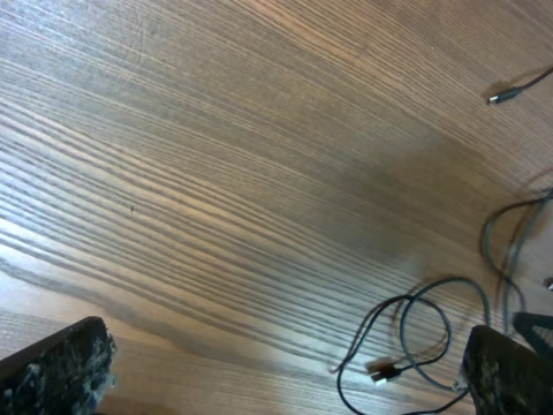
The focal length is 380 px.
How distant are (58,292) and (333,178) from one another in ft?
0.76

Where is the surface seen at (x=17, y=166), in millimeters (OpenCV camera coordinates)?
(-175, -28, 258)

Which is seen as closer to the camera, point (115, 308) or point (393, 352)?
point (115, 308)

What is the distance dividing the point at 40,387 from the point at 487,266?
39.1 centimetres

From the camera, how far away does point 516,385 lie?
0.07m

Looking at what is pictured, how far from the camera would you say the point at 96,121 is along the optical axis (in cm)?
25.7

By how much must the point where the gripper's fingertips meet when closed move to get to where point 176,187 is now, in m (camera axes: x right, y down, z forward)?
(-0.077, -0.049, 0.187)

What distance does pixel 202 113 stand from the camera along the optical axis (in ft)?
0.88

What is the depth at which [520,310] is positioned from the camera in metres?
0.40

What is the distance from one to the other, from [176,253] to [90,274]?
6.7 centimetres

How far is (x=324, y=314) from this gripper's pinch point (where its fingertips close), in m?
0.26

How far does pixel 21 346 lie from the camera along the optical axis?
0.30m

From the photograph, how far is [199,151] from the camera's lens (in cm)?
27.7

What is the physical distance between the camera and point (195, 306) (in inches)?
12.55

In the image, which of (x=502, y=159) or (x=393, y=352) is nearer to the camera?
(x=502, y=159)

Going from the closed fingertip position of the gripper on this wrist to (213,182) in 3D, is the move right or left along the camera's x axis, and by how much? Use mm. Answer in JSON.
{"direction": "left", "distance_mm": 50}

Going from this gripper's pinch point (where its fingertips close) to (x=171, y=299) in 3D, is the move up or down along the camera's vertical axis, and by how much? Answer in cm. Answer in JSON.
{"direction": "down", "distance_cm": 4.2}

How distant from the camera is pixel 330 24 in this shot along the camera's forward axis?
26.4 centimetres

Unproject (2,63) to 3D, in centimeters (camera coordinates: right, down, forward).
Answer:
(-17.0, -8.9, 23.7)

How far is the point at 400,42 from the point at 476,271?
0.23 metres

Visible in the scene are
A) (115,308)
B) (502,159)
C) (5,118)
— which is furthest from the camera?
(502,159)

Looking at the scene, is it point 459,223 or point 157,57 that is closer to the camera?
point 157,57

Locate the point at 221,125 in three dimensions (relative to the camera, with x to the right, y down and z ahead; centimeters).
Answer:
(-3.9, -6.0, 27.3)

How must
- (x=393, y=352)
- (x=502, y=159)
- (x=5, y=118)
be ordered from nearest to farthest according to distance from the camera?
(x=5, y=118) → (x=502, y=159) → (x=393, y=352)

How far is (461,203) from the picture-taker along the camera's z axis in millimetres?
335

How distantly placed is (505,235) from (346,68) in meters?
0.23

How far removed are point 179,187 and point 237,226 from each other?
0.181 ft
